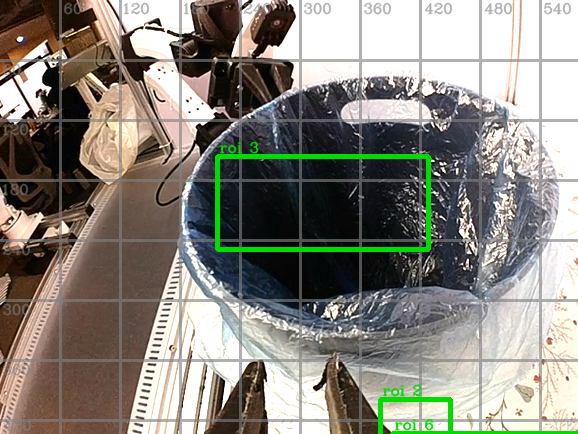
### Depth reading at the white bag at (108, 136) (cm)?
81.2cm

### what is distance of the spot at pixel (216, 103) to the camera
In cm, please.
33.8cm

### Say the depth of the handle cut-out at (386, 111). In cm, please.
25.3cm

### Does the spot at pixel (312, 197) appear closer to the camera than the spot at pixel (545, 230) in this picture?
no

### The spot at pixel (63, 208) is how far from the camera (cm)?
231.7cm

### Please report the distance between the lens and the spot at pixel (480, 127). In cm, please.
19.2cm

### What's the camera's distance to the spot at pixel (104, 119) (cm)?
89.4cm

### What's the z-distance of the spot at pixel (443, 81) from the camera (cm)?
20.8cm

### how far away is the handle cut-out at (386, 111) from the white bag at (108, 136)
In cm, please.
86.5cm

